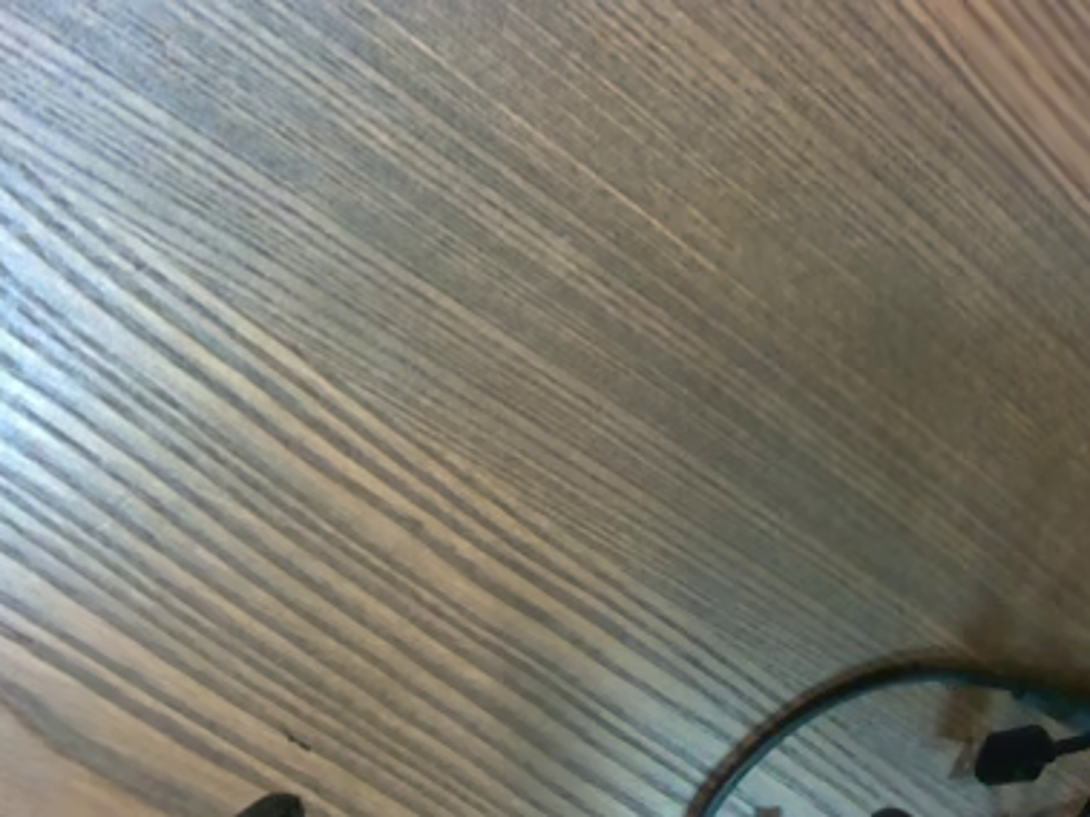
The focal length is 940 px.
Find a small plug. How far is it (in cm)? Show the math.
Location: (1019, 749)
Opposite edges: (977, 759), (1054, 750)
Apparent span = √((1054 − 977)² + (759 − 750)²) = 78 px
Actual span ≈ 2.2 cm
Depth = focal length × actual span ÷ apparent span = 940 × 2.2 ÷ 78 = 26.5 cm
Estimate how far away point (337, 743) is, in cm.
23.2
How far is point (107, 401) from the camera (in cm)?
18.9
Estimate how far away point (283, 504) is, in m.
0.20
